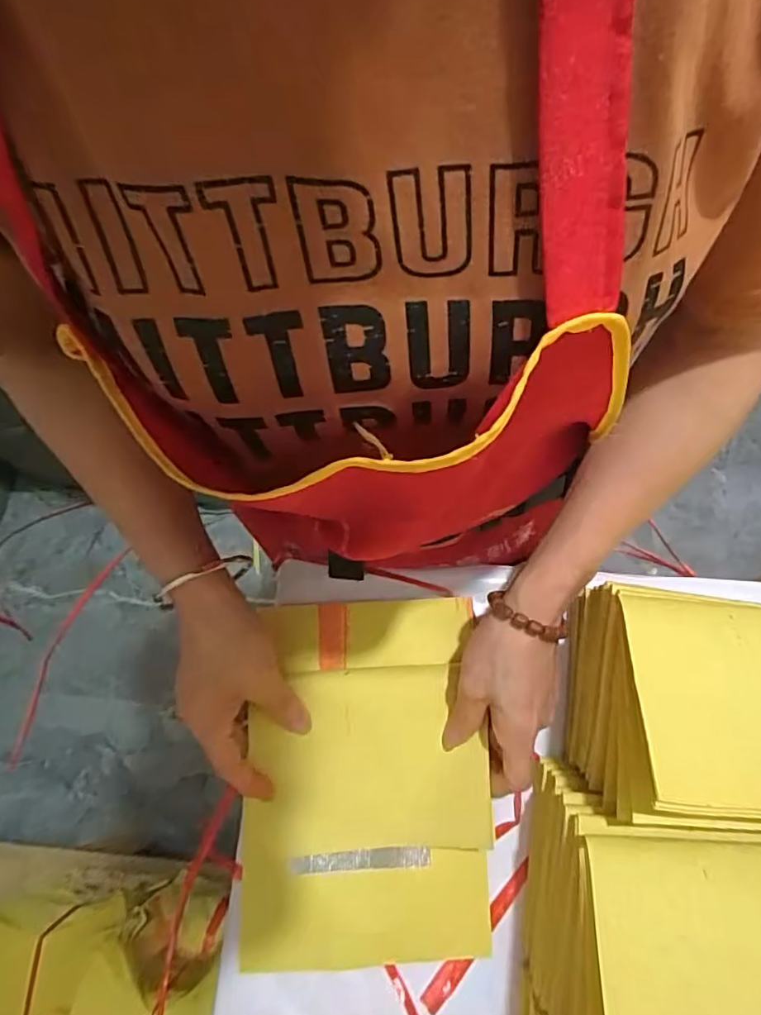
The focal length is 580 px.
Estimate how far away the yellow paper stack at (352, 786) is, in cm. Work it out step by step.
Opposite edges: (366, 601), (366, 967)
Actual size ≈ 24.1 cm
Size in the image = 967 − 601 = 366 px
Depth = focal length × actual size ÷ size in the image = 580 × 24.1 ÷ 366 = 38.2 cm
